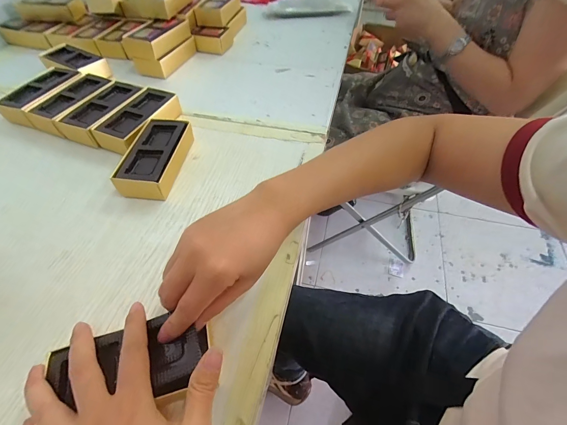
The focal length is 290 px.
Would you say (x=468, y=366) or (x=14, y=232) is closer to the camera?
(x=14, y=232)

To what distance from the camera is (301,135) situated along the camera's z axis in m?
0.419

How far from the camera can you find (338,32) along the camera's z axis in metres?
0.631

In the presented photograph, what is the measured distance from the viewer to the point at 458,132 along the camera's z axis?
278 millimetres

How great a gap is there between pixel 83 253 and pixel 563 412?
418 mm

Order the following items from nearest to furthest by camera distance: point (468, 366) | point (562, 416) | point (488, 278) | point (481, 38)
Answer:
point (562, 416), point (468, 366), point (481, 38), point (488, 278)

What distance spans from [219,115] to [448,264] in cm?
102.9

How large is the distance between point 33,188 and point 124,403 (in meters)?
0.320

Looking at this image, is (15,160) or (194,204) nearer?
(194,204)

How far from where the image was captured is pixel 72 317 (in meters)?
0.264

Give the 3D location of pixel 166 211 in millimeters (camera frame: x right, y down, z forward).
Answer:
(-134, -1, 336)

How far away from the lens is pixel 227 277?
0.196 meters

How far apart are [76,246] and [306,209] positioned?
9.96 inches

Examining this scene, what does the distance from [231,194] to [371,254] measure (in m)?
0.861

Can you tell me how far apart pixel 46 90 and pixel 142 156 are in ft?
0.780

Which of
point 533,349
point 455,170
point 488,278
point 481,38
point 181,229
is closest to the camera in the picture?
point 533,349

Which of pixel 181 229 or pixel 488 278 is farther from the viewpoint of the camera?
pixel 488 278

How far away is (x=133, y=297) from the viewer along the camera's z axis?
273mm

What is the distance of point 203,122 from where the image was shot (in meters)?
0.441

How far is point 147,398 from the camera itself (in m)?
0.184

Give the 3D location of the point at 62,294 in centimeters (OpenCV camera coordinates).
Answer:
(-21.1, 7.8, 28.0)

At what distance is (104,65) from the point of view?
50.6 cm

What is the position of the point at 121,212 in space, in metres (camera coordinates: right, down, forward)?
(-0.187, 0.000, 0.339)
